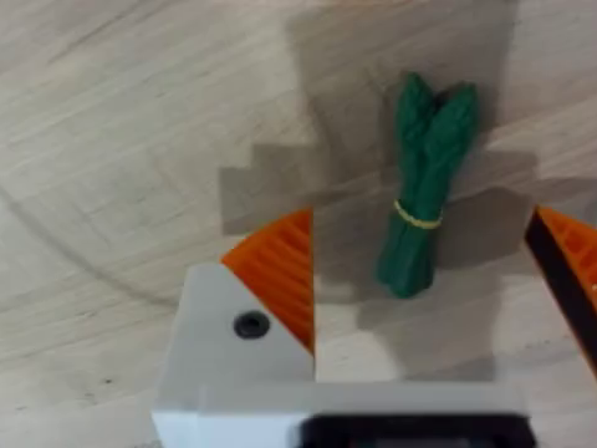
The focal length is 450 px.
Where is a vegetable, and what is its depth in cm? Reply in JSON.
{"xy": [424, 184], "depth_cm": 18.4}
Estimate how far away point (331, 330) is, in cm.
23.8
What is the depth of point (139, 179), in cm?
20.1
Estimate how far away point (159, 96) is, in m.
0.18
